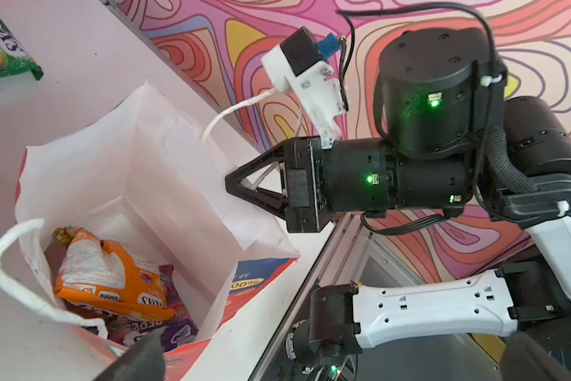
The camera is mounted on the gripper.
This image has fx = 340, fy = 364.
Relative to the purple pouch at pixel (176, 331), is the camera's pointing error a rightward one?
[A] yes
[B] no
A
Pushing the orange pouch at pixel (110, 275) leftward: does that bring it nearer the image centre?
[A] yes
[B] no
B
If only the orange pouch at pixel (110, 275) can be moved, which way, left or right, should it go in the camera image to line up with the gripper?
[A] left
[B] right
B
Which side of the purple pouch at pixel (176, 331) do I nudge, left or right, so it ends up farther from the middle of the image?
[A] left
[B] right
B
